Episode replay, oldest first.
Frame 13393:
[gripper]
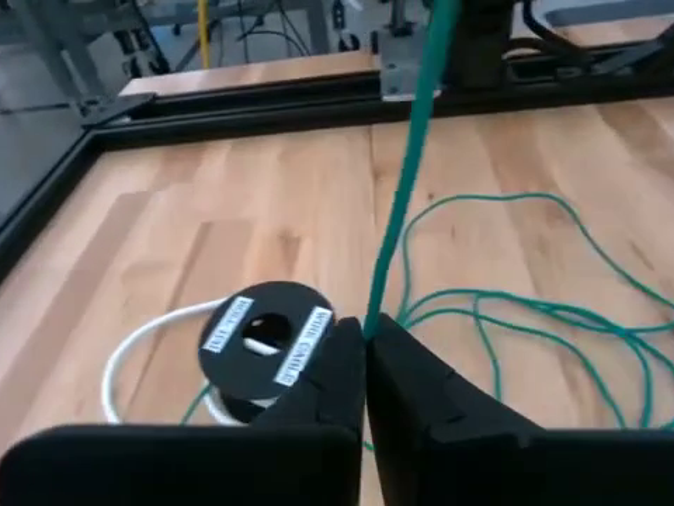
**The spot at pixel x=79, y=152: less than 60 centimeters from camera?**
Yes

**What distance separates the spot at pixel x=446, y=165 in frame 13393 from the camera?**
35.5 centimeters

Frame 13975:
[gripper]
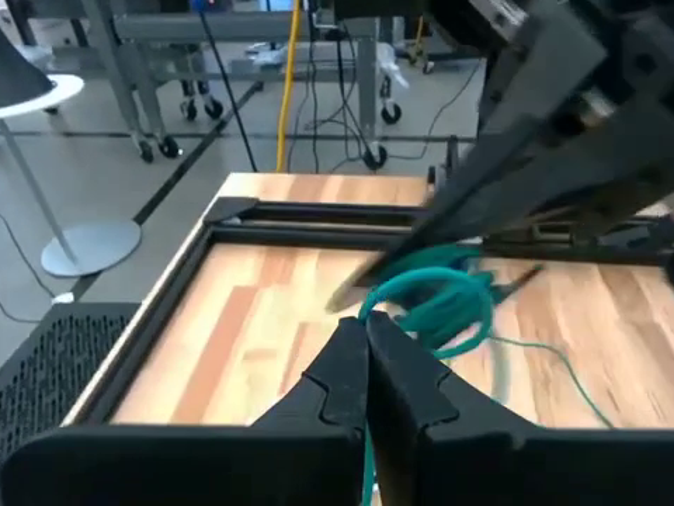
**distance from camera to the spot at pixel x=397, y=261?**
14.8 centimeters

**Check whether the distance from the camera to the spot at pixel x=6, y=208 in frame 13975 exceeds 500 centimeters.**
No

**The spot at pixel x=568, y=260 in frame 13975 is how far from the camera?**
52.4 centimeters

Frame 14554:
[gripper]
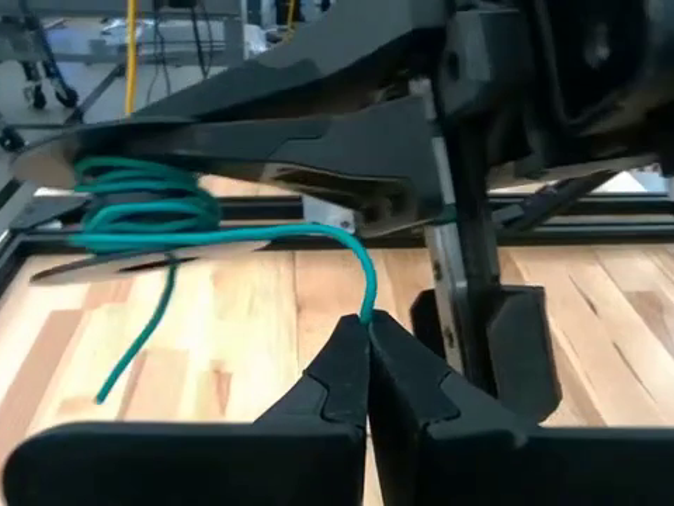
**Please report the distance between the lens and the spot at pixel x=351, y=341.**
8.7 centimeters

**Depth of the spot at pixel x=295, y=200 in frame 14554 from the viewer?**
50.6 centimeters

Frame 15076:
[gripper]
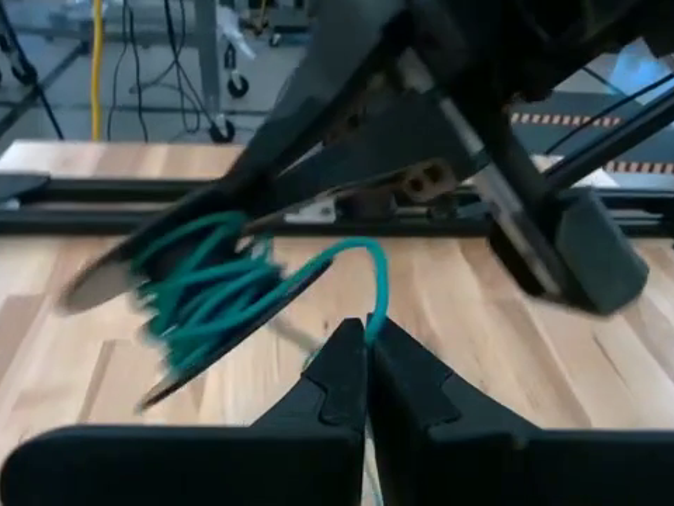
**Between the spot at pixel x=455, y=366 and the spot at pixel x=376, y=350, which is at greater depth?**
The spot at pixel x=455, y=366

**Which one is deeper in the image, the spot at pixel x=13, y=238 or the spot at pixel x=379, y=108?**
The spot at pixel x=13, y=238

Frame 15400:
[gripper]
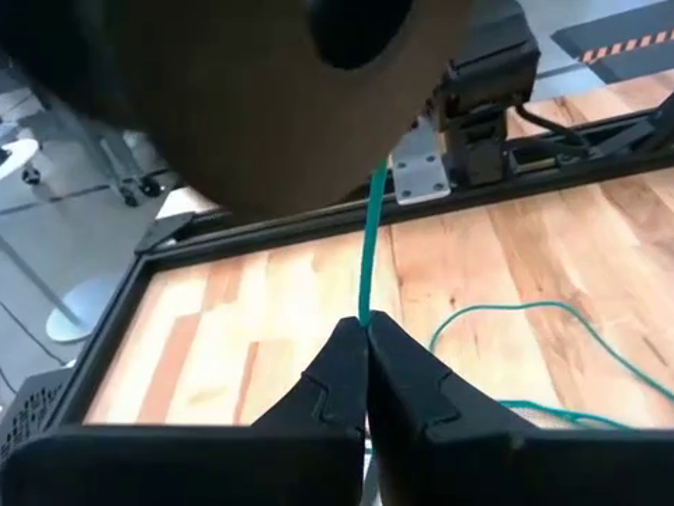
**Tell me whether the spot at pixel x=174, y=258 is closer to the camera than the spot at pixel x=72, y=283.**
Yes

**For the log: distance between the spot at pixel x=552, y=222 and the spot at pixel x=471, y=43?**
16.3 centimeters

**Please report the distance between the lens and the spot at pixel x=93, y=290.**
186.4 centimeters

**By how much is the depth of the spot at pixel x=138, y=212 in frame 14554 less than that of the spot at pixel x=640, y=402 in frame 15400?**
14.4 centimeters

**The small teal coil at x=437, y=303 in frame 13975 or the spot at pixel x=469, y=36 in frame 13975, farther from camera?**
The spot at pixel x=469, y=36 in frame 13975

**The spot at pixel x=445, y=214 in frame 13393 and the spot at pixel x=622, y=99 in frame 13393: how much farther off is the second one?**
7.3 centimeters

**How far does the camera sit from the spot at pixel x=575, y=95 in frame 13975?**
14.9 centimeters

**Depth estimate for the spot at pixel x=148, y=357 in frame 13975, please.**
44.2 centimeters

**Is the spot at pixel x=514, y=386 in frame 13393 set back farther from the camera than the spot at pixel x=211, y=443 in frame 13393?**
Yes

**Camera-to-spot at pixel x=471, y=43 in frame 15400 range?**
34.5 centimeters

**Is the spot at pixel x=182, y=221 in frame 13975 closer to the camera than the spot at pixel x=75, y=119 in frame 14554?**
Yes

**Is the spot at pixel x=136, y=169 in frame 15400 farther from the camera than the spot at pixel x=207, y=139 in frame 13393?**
Yes

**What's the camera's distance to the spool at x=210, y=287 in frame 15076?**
12.3 centimeters

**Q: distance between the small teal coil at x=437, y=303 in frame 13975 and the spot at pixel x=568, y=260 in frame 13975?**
44.5 centimeters

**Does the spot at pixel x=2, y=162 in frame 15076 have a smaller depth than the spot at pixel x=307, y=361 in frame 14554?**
No

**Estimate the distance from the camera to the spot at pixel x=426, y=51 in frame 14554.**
12.1 centimeters

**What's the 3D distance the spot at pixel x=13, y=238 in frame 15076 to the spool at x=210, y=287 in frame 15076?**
39.1 centimeters

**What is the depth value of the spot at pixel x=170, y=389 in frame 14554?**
33.9 centimeters

